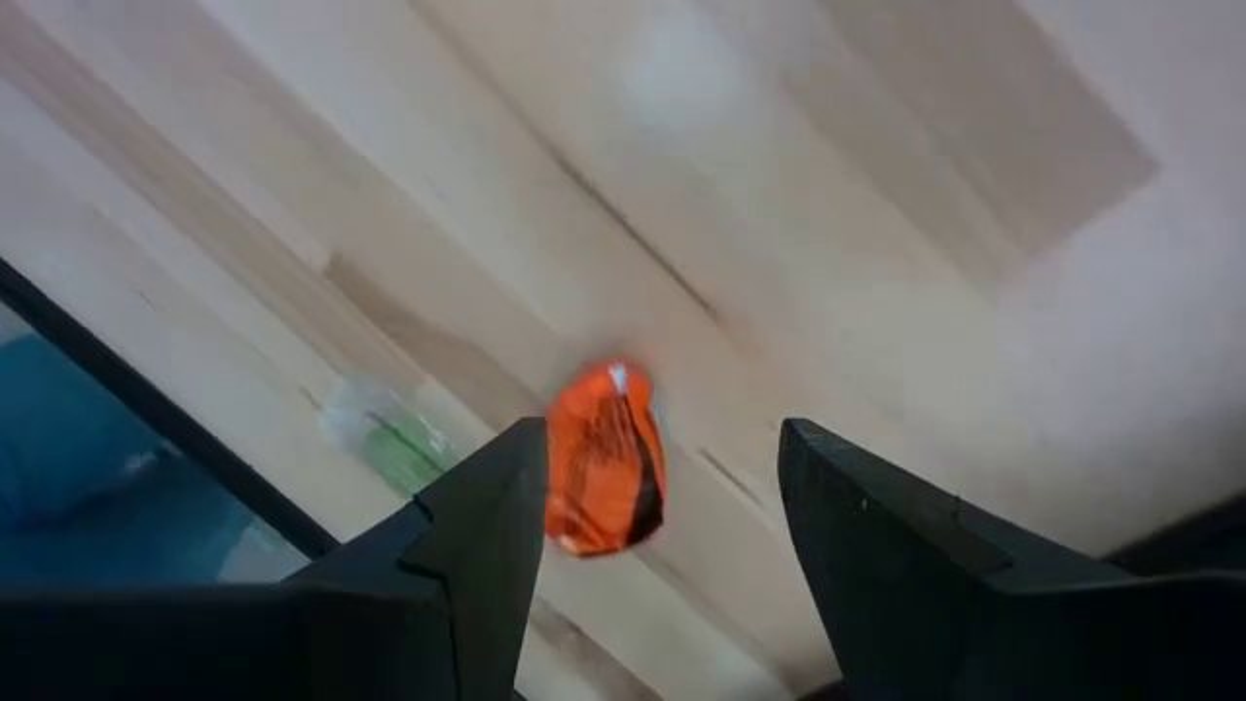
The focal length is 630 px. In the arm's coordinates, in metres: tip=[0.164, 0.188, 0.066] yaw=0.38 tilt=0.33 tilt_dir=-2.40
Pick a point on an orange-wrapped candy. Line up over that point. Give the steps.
Orange-wrapped candy: at (608, 468)
Going straight down, the gripper lands at: (742, 302)
Error right in the picture: about -0.032 m
Error up in the picture: about -0.051 m
Picture right, in the arm's axes = (cos(yaw), sin(yaw)) = (cos(0.38), sin(0.38)) = (0.929, 0.371)
Picture up, in the arm's axes = (-sin(yaw), cos(yaw)) = (-0.371, 0.929)
Move = error right * picture right + error up * picture up = -0.032 * (0.929, 0.371) + (-0.051) * (-0.371, 0.929) = (-0.011, -0.059) m
Target = tip + move = (0.164, 0.188) + (-0.011, -0.059) = (0.153, 0.129) m
Length of the move = sqrt((-0.011)^2 + (-0.059)^2) = 0.060 m
Lined up to begin with (within 0.02 m)? 0.060 >= 0.02, so no
